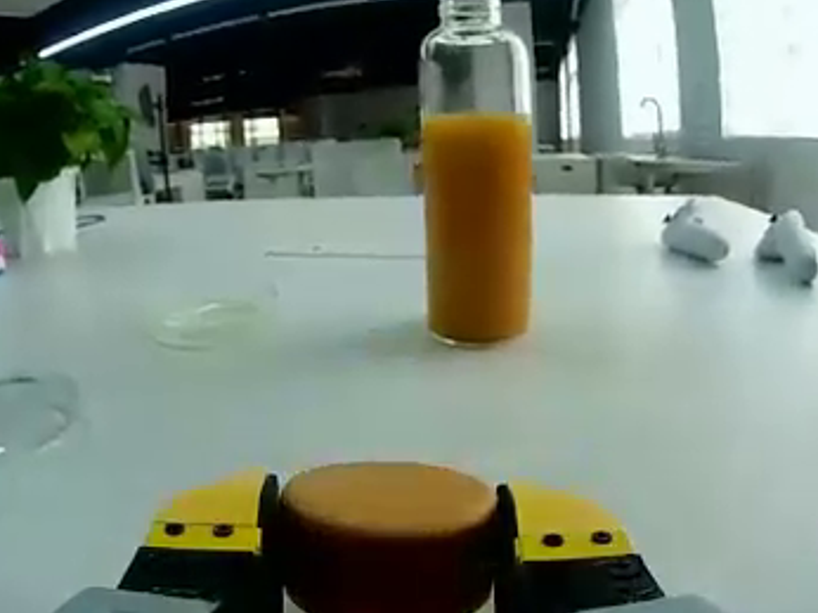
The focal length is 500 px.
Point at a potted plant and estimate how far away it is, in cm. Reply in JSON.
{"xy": [15, 140], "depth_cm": 54.0}
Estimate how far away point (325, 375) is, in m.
0.26
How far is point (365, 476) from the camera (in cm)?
10.1
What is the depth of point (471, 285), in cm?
28.8
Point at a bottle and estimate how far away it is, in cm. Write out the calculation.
Position in the image: (478, 76)
Edges: (424, 166), (530, 166)
Apparent size = 530 − 424 = 106 px
True size ≈ 6.1 cm
Depth = focal length × true size ÷ apparent size = 500 × 6.1 ÷ 106 = 28.8 cm
